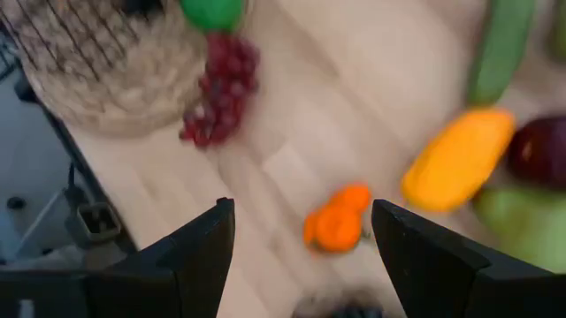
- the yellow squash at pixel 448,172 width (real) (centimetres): 5.3
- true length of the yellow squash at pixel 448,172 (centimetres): 11.5
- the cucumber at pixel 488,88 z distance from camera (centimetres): 25.8
